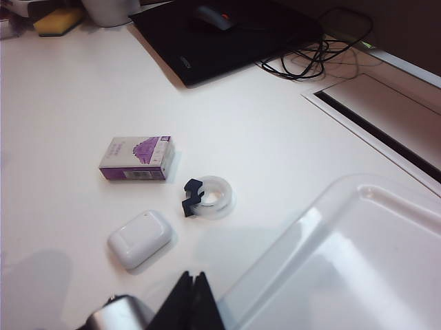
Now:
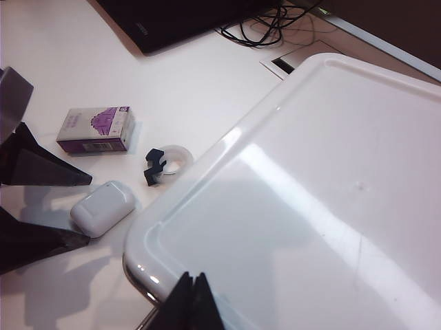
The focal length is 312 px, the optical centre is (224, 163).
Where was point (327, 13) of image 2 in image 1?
[371, 47]
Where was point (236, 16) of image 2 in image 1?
[276, 50]
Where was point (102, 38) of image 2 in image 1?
[147, 71]
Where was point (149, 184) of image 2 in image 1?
[186, 215]
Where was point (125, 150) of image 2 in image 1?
[163, 179]
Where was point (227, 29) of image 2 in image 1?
[267, 63]
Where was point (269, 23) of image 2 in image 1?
[311, 56]
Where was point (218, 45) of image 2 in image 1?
[259, 78]
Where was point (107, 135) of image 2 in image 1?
[148, 164]
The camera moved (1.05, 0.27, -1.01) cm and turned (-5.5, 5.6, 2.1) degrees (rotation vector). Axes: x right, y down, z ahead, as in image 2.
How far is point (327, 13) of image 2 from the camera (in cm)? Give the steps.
Match in image 1: (371, 47)
Lens distortion: small
Without the rotation = (371, 47) rotated by (5.5, -5.6, -2.1) degrees = (336, 12)
Disparity in x = 336 - 327 = 9 px, too small to triangulate
Depth by eye ~ 52.7 cm
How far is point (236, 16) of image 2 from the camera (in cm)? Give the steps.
Match in image 1: (276, 50)
Lens distortion: small
Without the rotation = (276, 50) rotated by (5.5, -5.6, -2.1) degrees = (242, 15)
Disparity in x = 242 - 236 = 6 px, too small to triangulate
Depth by eye ~ 53.9 cm
